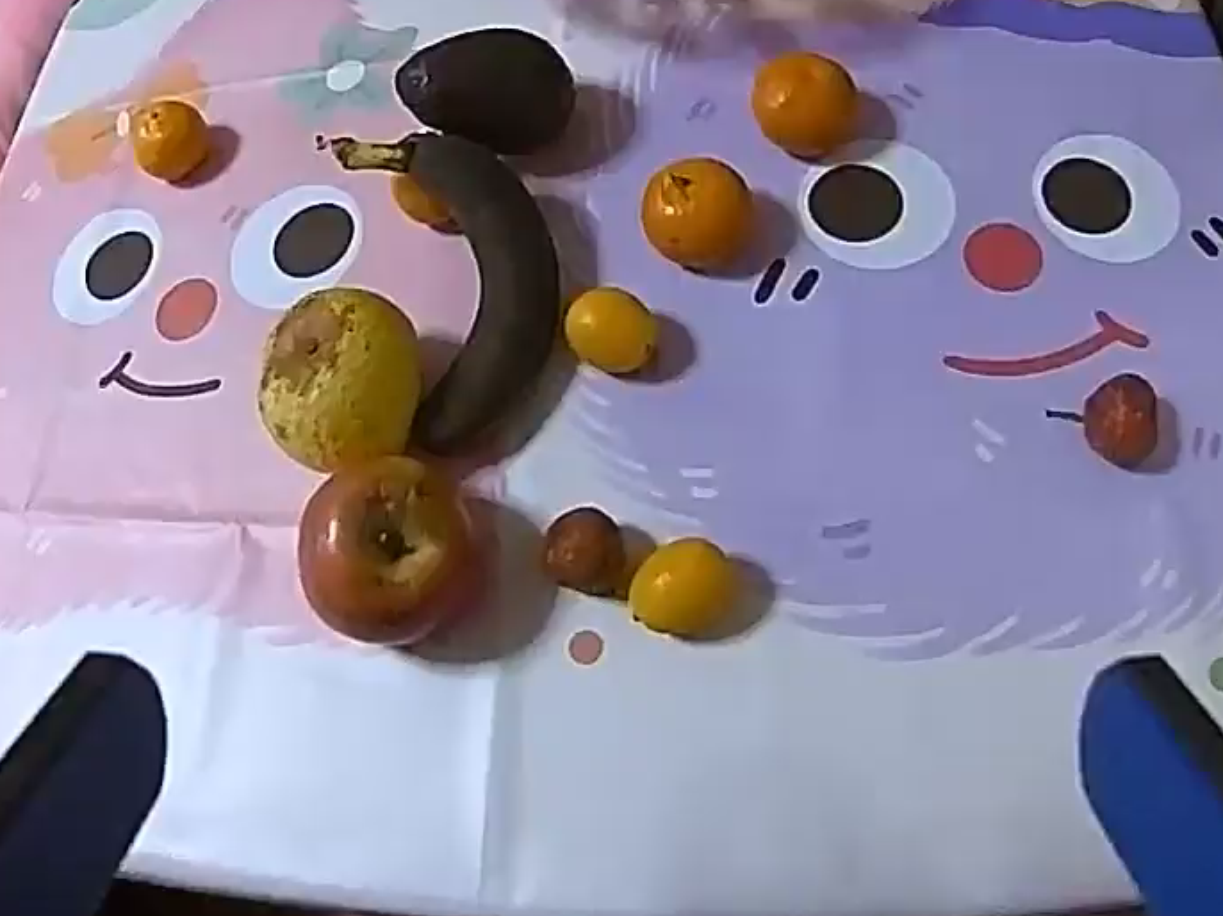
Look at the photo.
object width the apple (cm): 6.4
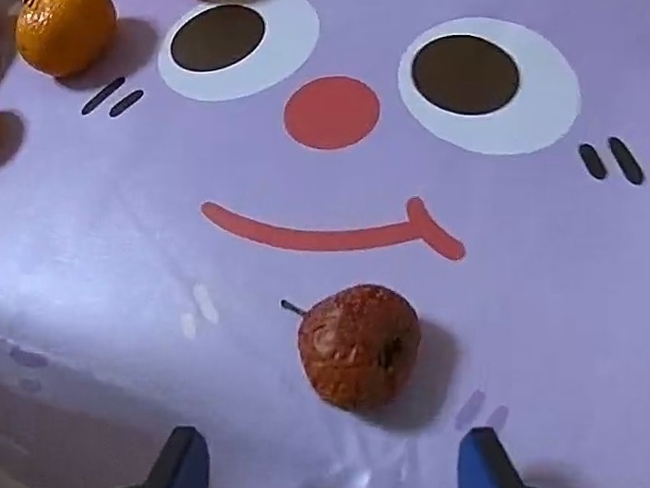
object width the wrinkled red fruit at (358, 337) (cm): 3.1
